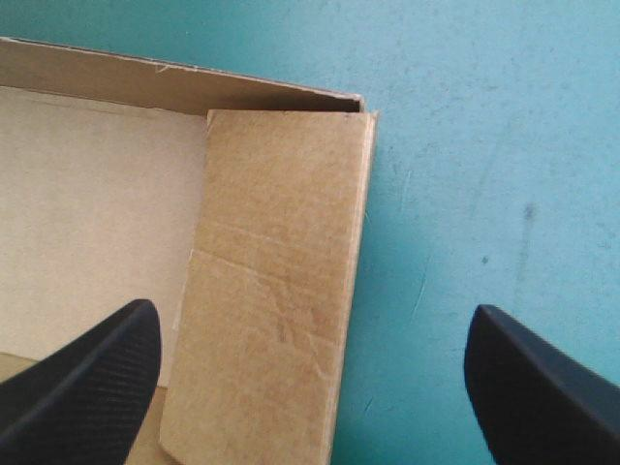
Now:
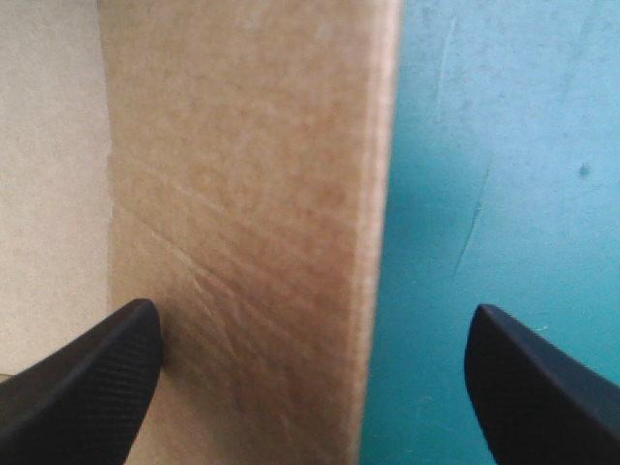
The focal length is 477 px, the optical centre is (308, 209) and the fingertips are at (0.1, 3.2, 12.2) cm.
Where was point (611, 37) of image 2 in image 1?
[496, 187]
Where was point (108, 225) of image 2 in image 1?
[188, 263]
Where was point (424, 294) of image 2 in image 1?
[391, 332]
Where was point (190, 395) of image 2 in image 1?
[246, 346]
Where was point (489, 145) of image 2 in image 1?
[430, 241]
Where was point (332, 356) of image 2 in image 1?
[337, 295]
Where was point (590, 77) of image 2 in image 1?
[485, 207]
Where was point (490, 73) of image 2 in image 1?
[430, 200]
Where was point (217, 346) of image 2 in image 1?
[269, 312]
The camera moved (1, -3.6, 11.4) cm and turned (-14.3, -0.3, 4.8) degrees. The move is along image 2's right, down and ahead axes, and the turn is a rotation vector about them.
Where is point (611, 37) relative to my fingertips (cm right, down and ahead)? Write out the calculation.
In image 1: (496, 187)
Lens distortion: small
Corrected for the turn = (496, 187) rotated by (14.3, 0.3, -4.8) degrees = (500, 47)
Shift in x = 500 - 611 = -111 px
Pixels from centre = 500 - 308 = 192 px
Depth = (focal length * move right - pixels from centre * move ahead) / shift = (477 * 1 - 192 * 11.4) / (-111) = (477 - 2188.8) / (-111) = -1711.8 / (-111) = 15.4 cm
Right of the camera = (x - centre x) * depth / focal length = (611 - 308) * 15.4 / 477 = 9.8 cm
Down from the camera = (y - centre y) * depth / focal length = (37 - 209) * 15.4 / 477 = -5.6 cm
From the fingertips = (right, down, depth) - fingertips = (9.8, -5.6, 15.4) - (0.1, 3.2, 12.2) = (9.7, -8.8, 3.2) cm
Would the fingertips close on that exact spot? no
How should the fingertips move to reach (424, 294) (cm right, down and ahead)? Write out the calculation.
In image 1: (391, 332)
Lens distortion: small
Corrected for the turn = (391, 332) rotated by (14.3, 0.3, -4.8) degrees = (396, 203)
Shift in y = 203 - 294 = -91 px
Pixels from centre = 203 - 209 = -6 px
Depth = (focal length * move down - pixels from centre * move ahead) / shift = (477 * (-3.6) - (-6) * 11.4) / (-91) = (-1717.2 - (-68.4)) / (-91) = -1648.8 / (-91) = 18.1 cm
Right of the camera = (x - centre x) * depth / focal length = (424 - 308) * 18.1 / 477 = 4.4 cm
Down from the camera = (y - centre y) * depth / focal length = (294 - 209) * 18.1 / 477 = 3.2 cm
From the fingertips = (right, down, depth) - fingertips = (4.4, 3.2, 18.1) - (0.1, 3.2, 12.2) = (4.3, 0.0, 5.9) cm
Would the fingertips close on that exact spot? no
